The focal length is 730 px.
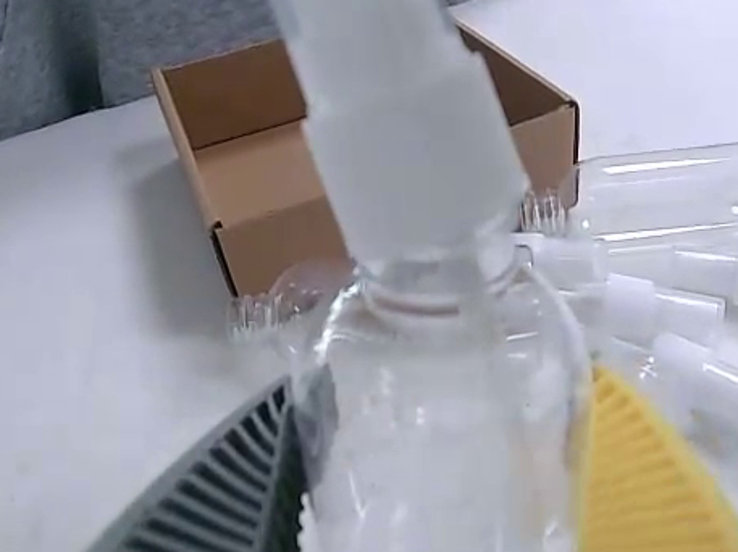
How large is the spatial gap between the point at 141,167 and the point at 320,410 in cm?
31.2

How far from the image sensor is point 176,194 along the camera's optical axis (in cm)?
38.9

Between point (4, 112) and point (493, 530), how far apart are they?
1.402 feet

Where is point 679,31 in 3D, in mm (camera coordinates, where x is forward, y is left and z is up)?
(449, -196, 155)

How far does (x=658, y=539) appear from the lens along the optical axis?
104mm

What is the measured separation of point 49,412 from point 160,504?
7.75 inches

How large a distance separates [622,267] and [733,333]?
0.051 meters

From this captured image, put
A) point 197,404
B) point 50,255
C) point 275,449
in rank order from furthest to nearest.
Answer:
point 50,255, point 197,404, point 275,449

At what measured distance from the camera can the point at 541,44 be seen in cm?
46.3

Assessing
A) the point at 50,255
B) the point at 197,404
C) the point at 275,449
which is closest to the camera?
the point at 275,449

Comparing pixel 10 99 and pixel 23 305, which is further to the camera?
pixel 10 99

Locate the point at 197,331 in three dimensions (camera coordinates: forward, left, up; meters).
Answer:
(0.305, 0.070, -0.023)

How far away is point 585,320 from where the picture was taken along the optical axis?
0.904 feet

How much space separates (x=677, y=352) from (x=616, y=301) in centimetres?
3.3

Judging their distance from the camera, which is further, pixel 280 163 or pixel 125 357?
pixel 280 163

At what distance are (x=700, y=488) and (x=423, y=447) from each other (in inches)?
1.87

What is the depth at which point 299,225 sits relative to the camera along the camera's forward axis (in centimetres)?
28.1

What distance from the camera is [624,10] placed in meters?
0.483

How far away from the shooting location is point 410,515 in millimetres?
138

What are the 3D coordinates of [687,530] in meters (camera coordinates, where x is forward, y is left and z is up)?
(0.104, -0.046, -0.036)

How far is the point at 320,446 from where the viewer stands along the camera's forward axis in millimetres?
141

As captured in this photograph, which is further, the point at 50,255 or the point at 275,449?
the point at 50,255

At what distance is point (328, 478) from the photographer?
0.463 feet
